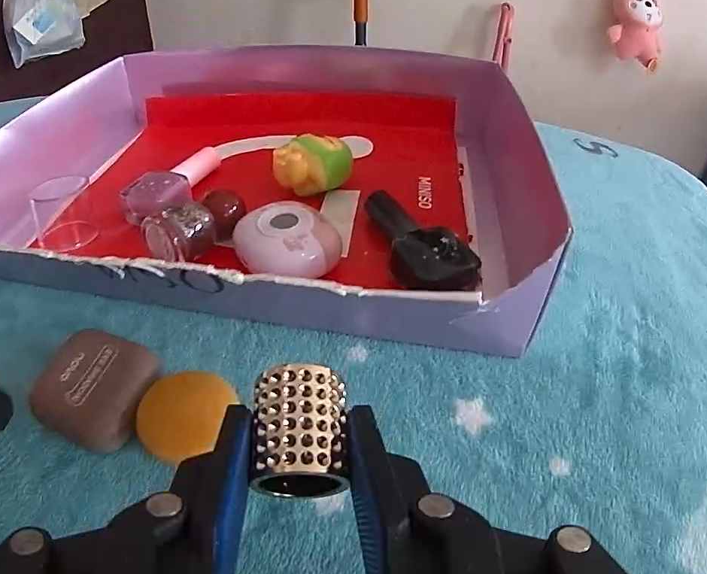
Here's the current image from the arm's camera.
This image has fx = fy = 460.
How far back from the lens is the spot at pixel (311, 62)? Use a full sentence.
In camera coordinates, the spot at pixel (311, 62) has a depth of 0.316 m.

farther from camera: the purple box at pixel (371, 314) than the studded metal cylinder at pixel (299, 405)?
Yes.

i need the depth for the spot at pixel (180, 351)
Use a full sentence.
The spot at pixel (180, 351) is at a depth of 0.185 m.

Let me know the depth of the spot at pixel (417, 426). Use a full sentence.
From the viewpoint of this photo, the spot at pixel (417, 426) is 0.164 m away.

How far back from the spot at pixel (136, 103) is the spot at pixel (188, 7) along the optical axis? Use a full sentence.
Relative to the spot at pixel (136, 103), the spot at pixel (188, 7) is further back by 0.788 m.

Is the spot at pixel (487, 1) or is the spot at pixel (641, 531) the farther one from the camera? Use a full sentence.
Of the pair the spot at pixel (487, 1) and the spot at pixel (641, 531), the one farther out is the spot at pixel (487, 1).

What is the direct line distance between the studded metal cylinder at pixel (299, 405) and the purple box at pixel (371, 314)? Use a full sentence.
distance from the studded metal cylinder at pixel (299, 405) to the purple box at pixel (371, 314) is roughly 0.068 m

